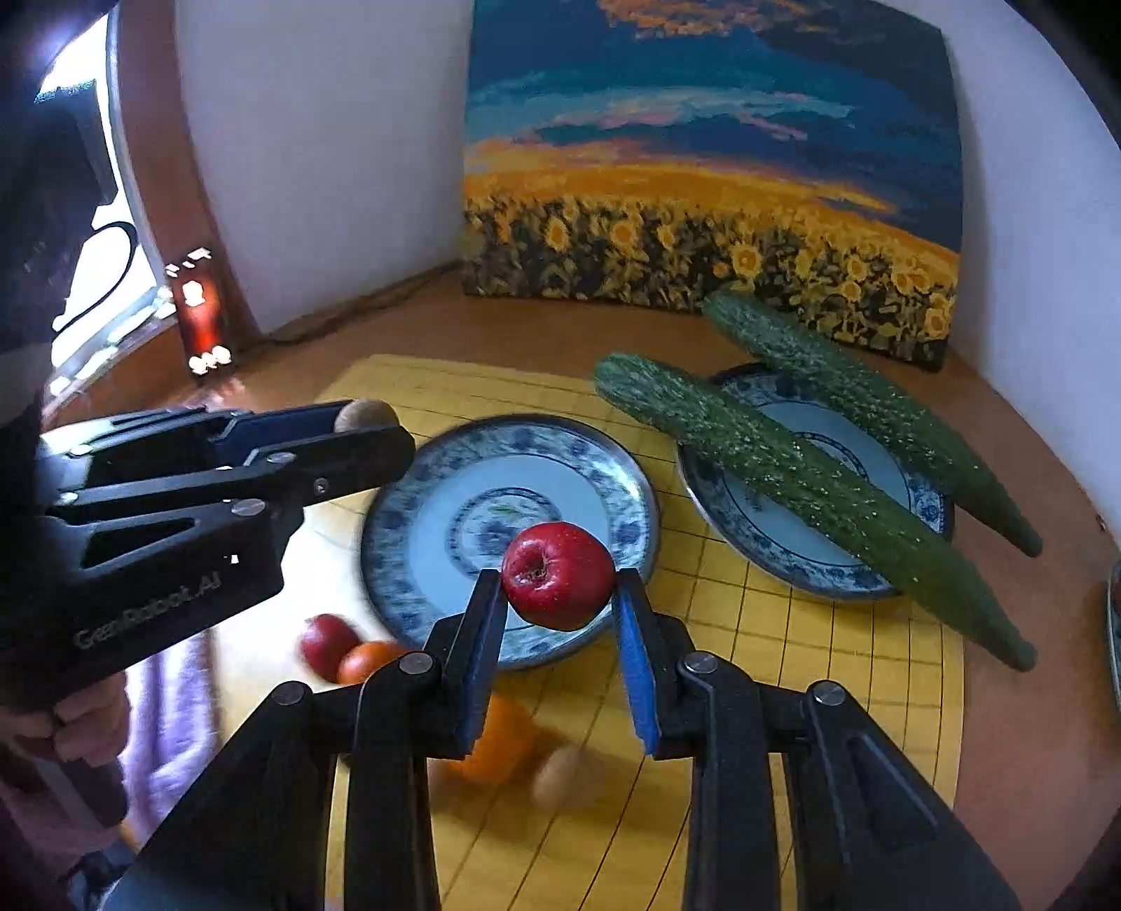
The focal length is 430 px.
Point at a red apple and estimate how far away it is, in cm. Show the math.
Position in the image: (558, 574)
Endpoints: (506, 550), (607, 601)
Size in pixels = √((607 − 506)² + (601 − 550)²) = 113 px
Real size ≈ 3.0 cm
Depth = focal length × real size ÷ size in pixels = 430 × 3.0 ÷ 113 = 11.4 cm
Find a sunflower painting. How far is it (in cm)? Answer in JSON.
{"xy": [656, 153], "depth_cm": 29.5}
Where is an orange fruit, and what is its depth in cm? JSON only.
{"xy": [363, 659], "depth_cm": 14.0}
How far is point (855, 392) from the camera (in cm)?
19.8
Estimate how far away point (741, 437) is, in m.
0.177
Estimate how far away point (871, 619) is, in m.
0.159
